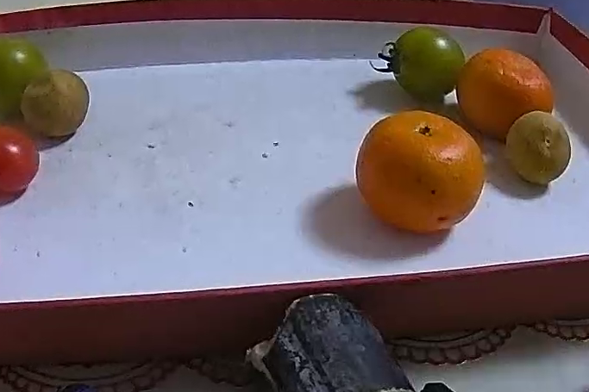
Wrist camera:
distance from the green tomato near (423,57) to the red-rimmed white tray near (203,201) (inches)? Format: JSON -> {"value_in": 4.7}
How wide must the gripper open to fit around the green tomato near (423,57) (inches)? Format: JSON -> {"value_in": 1.3}
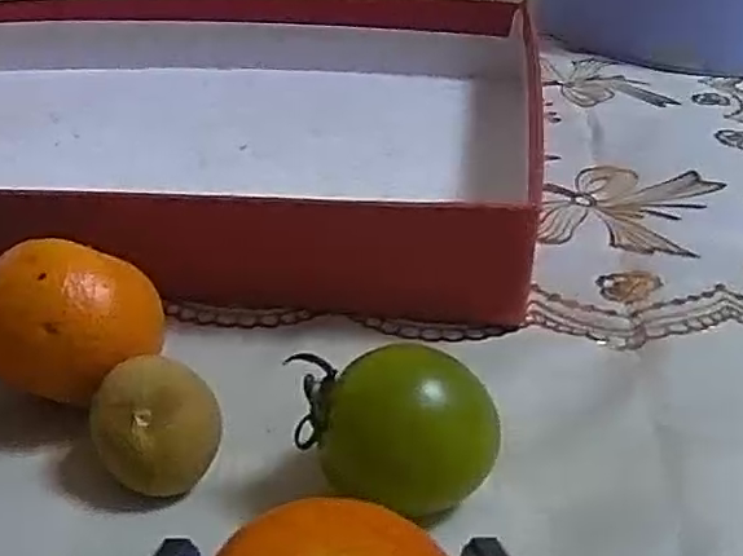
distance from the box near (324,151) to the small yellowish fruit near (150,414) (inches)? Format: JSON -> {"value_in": 6.6}
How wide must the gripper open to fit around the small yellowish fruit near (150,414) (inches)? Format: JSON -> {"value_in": 1.0}
